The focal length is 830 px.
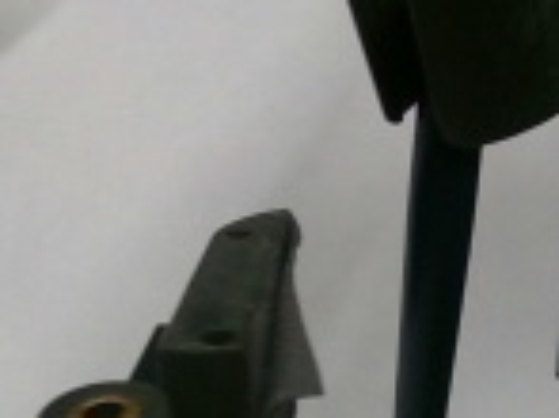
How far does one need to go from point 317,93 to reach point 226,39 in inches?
1.80

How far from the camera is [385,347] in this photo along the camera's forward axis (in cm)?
23.0

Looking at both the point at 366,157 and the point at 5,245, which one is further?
the point at 366,157

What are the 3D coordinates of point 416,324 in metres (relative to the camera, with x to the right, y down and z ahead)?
(0.017, 0.015, 0.102)

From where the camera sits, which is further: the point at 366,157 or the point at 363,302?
the point at 366,157

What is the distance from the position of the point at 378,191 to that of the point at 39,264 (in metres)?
0.11

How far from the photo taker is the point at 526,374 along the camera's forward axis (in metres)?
0.22

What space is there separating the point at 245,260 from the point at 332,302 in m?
0.15

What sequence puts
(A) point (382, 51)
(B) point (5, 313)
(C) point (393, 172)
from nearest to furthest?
(A) point (382, 51)
(B) point (5, 313)
(C) point (393, 172)

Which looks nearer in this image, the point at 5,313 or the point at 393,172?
the point at 5,313

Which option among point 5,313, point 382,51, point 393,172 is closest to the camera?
point 382,51

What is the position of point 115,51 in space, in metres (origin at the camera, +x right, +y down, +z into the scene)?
(-0.060, -0.059, 0.318)

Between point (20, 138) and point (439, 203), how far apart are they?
0.22 m

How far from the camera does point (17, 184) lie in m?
0.27

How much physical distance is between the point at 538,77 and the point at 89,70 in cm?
24.8

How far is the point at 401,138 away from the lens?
0.952 feet

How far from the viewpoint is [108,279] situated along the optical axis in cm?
24.5

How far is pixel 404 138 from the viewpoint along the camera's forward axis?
0.952 feet

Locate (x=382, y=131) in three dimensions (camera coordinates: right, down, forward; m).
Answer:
(0.037, -0.027, 0.293)

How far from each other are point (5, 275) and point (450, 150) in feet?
0.60

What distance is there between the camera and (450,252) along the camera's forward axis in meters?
0.10

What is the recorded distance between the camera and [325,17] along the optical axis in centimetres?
34.0

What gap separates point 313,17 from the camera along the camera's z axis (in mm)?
339
